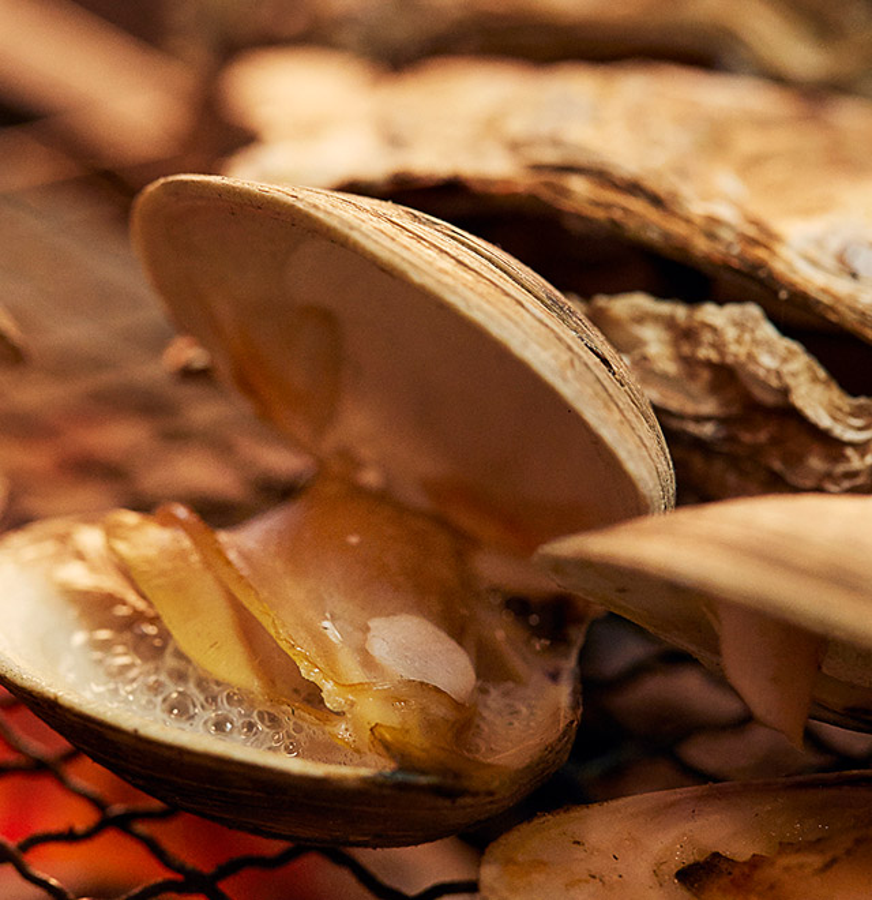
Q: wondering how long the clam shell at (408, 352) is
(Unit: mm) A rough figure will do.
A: 73
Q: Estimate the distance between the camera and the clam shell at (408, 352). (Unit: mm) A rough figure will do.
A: 162
